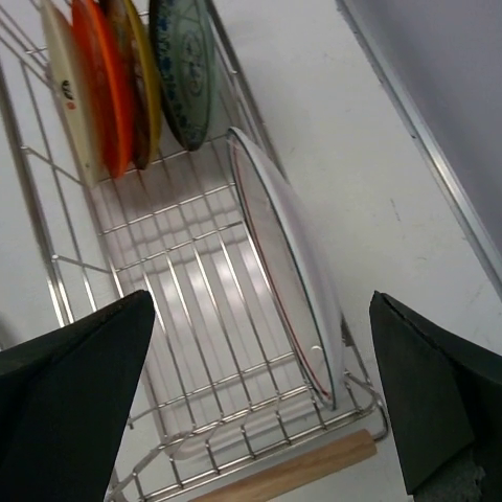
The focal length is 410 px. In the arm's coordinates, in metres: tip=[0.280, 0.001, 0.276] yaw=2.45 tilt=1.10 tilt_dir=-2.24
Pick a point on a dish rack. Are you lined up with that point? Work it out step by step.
Dish rack: at (226, 400)
Going straight down, the gripper lands at: (281, 328)
Gap right in the picture ≈ -0.052 m
Gap up in the picture ≈ -0.066 m
Picture right, in the arm's axes = (cos(yaw), sin(yaw)) = (cos(2.45), sin(2.45)) = (-0.770, 0.638)
Picture up, in the arm's axes = (-sin(yaw), cos(yaw)) = (-0.638, -0.770)
Move = gap right * picture right + gap up * picture up = -0.052 * (-0.770, 0.638) + (-0.066) * (-0.638, -0.770) = (0.082, 0.018) m
Target = tip + move = (0.280, 0.001) + (0.082, 0.018) = (0.362, 0.019) m
Length of the move = sqrt(0.082^2 + 0.018^2) = 0.084 m
Lined up (within 0.02 m)? 0.084 >= 0.02, so no
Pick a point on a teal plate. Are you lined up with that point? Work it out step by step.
Teal plate: at (179, 26)
Going straight down, the gripper lands at: (281, 328)
Gap right in the picture ≈ -0.089 m
Gap up in the picture ≈ 0.256 m
Picture right, in the arm's axes = (cos(yaw), sin(yaw)) = (cos(2.45), sin(2.45)) = (-0.770, 0.638)
Picture up, in the arm's axes = (-sin(yaw), cos(yaw)) = (-0.638, -0.770)
Move = gap right * picture right + gap up * picture up = -0.089 * (-0.770, 0.638) + 0.256 * (-0.638, -0.770) = (-0.095, -0.254) m
Target = tip + move = (0.280, 0.001) + (-0.095, -0.254) = (0.185, -0.253) m
Length of the move = sqrt((-0.095)^2 + (-0.254)^2) = 0.271 m
Lined up (within 0.02 m)? 0.271 >= 0.02, so no
